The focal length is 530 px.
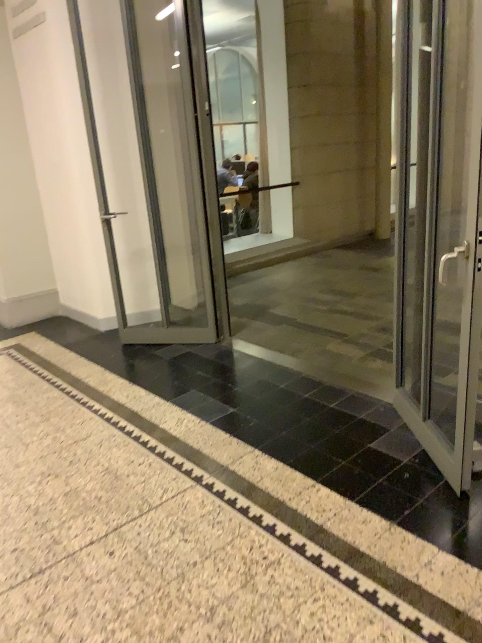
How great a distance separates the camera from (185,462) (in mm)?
2646

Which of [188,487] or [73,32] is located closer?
[188,487]

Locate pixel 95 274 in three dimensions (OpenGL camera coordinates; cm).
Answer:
(-126, 36, -464)

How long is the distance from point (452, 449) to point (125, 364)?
7.85ft

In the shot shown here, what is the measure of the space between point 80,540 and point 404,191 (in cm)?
216

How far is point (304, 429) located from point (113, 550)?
1175 millimetres

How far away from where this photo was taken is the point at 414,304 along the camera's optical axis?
8.60 ft

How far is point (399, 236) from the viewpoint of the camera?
266cm

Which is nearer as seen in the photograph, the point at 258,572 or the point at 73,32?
the point at 258,572

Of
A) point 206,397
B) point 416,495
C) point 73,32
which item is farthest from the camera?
point 73,32

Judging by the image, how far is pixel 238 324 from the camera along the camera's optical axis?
14.9 feet

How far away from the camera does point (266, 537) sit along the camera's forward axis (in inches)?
82.2

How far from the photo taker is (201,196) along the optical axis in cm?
408

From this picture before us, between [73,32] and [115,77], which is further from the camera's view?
[115,77]

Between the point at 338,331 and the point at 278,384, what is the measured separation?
1039 millimetres

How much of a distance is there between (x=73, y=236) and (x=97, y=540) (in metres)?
3.21

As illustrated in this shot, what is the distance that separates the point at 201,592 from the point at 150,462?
91cm

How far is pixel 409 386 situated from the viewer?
2.84 metres

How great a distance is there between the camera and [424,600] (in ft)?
5.73

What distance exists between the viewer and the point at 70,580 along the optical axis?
6.41 ft

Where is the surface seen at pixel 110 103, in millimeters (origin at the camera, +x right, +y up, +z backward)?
(-1044, 1705, -4277)

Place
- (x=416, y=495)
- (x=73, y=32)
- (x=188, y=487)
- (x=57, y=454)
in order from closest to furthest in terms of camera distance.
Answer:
(x=416, y=495)
(x=188, y=487)
(x=57, y=454)
(x=73, y=32)

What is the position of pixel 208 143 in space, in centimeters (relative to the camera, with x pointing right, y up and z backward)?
(-23, 127, -394)
